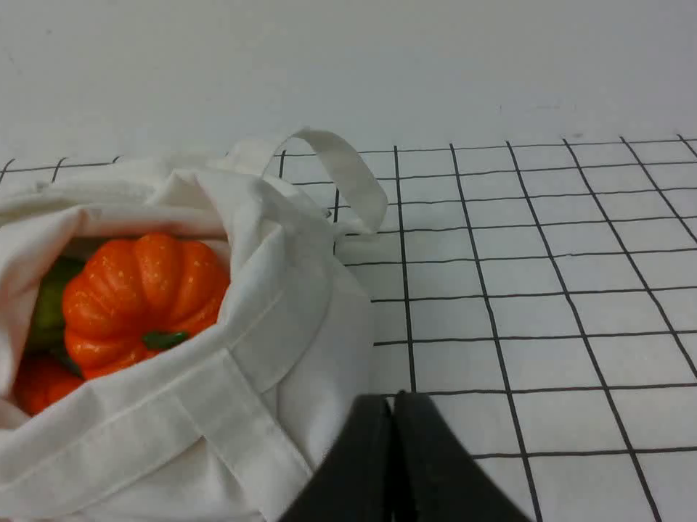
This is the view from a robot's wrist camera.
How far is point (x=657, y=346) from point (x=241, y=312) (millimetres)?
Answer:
Somewhere around 248 millimetres.
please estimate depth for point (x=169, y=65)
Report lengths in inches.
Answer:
Its depth is about 21.4 inches.
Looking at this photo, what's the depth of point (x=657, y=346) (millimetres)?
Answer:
The camera is 368 millimetres from point (x=657, y=346).
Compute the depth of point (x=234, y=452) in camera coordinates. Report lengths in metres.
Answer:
Its depth is about 0.242 metres.
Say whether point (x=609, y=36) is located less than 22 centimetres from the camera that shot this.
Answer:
No.
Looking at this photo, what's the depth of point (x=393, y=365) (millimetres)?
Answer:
It's roughly 367 millimetres from the lens.
